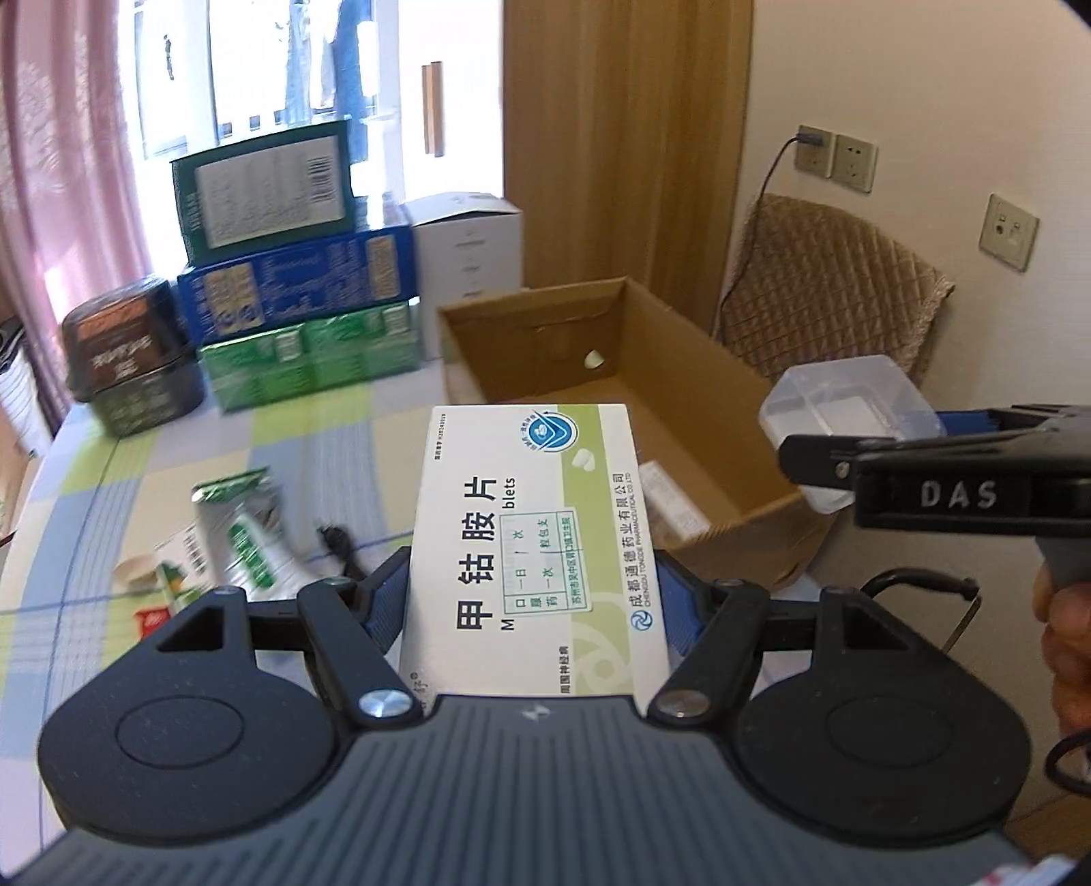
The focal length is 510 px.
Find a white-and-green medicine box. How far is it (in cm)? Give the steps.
Location: (532, 545)
Endpoints: (412, 552), (654, 557)
Size in the image = √((654 − 412)² + (557 − 552)²) = 242 px
Physical size ≈ 6.7 cm
Depth = focal length × physical size ÷ size in the image = 510 × 6.7 ÷ 242 = 14.1 cm
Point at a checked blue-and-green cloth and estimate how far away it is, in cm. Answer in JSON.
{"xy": [320, 436], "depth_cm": 52.0}
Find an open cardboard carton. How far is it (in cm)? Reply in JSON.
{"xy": [682, 382], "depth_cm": 48.2}
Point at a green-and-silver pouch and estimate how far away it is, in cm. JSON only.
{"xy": [245, 531], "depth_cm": 34.3}
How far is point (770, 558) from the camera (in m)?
0.314
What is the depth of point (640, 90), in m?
0.689
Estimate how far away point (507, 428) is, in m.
0.166
